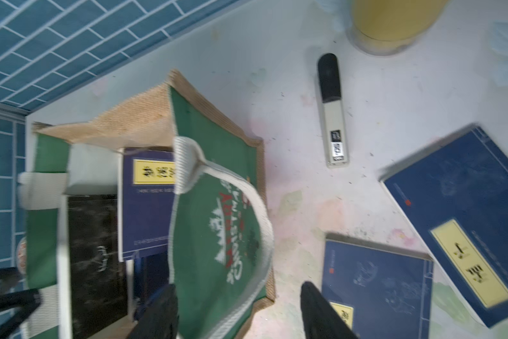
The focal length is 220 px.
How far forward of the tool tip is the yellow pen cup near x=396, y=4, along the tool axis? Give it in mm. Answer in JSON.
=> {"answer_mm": 220}
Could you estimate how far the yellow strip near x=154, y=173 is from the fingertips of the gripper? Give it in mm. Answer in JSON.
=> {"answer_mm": 224}
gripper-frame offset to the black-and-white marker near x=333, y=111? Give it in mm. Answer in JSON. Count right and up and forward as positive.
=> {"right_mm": 142, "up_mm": 14, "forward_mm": 247}
